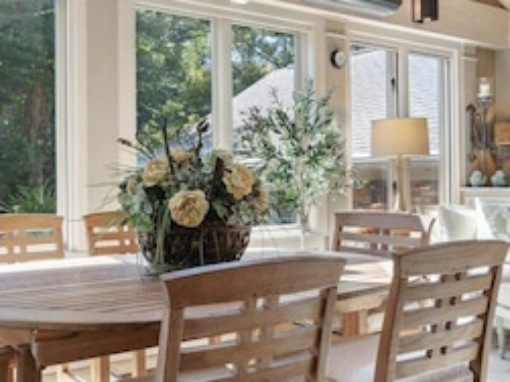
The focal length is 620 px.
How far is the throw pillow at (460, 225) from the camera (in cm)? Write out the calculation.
Opposite edges: (437, 222), (479, 222)
Real size: about 30.9 cm
Size in pixels = 479 - 437 = 42 px
Depth = focal length * real size / size in pixels = 620 * 30.9 / 42 = 456.1 cm
